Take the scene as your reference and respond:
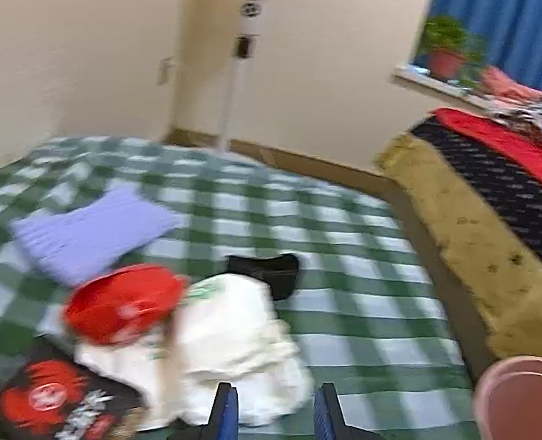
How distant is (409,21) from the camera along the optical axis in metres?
1.428

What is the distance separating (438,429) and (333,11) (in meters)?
1.458

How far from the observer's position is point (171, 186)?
495 mm

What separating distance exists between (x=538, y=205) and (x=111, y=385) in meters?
0.632

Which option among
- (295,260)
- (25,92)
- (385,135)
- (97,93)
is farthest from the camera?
(385,135)

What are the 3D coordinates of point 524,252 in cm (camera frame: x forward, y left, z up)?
(58.5, -38.2, -3.8)

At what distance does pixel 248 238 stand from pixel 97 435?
10.43 inches

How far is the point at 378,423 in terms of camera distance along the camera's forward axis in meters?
0.246

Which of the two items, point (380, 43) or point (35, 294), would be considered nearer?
point (35, 294)

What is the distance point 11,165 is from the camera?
1.467 feet

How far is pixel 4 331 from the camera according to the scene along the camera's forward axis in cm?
23.4

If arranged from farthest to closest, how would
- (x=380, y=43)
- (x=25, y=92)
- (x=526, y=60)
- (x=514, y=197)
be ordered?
(x=526, y=60) → (x=380, y=43) → (x=514, y=197) → (x=25, y=92)

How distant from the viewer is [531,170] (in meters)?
0.638

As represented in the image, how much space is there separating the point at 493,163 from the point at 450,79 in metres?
1.209

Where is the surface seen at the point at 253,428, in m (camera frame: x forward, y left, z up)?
(0.228, 0.010, -0.117)

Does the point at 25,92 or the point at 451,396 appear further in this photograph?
the point at 25,92

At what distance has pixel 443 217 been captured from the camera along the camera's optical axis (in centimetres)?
86.5

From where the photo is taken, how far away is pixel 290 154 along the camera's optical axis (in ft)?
5.387

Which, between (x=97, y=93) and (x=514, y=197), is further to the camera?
(x=97, y=93)

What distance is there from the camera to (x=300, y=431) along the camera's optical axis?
23.1 centimetres

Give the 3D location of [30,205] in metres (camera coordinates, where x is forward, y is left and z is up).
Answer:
(0.373, 0.227, 0.021)

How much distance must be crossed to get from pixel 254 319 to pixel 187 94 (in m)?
1.397

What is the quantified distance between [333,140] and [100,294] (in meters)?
1.453
